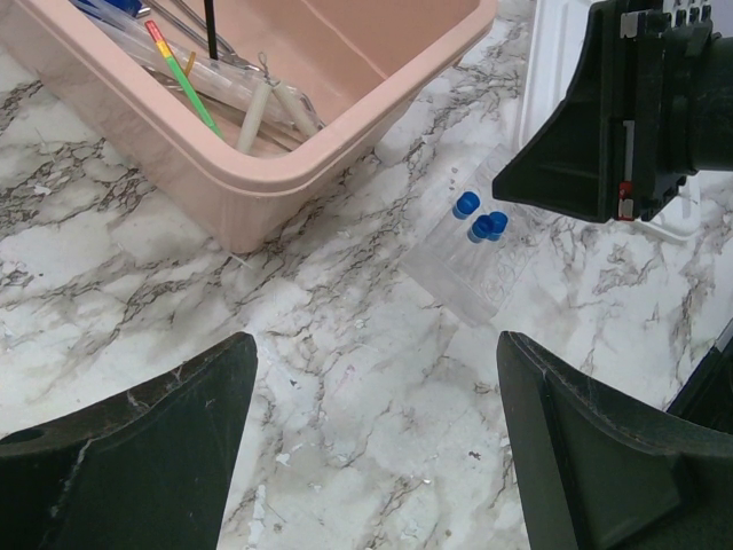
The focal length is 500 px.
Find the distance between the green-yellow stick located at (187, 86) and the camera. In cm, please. 32.2 centimeters
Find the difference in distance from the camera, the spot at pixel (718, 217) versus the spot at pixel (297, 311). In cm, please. 17.0 centimeters
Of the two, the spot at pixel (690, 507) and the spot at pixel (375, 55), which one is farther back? The spot at pixel (375, 55)
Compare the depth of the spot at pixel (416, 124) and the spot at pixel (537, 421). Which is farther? The spot at pixel (416, 124)
